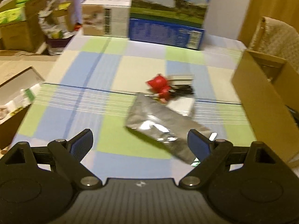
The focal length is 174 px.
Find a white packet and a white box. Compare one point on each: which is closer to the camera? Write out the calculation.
White packet: pixel (181, 105), depth: about 37.8 cm
White box: pixel (106, 16), depth: about 57.1 cm
Compare the depths: 37.8 < 57.1
Closer: white packet
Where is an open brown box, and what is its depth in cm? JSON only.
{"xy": [6, 105], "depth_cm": 63.6}
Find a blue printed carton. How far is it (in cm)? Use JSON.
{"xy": [168, 19], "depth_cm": 56.0}
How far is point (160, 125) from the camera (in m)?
0.316
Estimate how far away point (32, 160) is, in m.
0.066
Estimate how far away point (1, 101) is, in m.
0.615
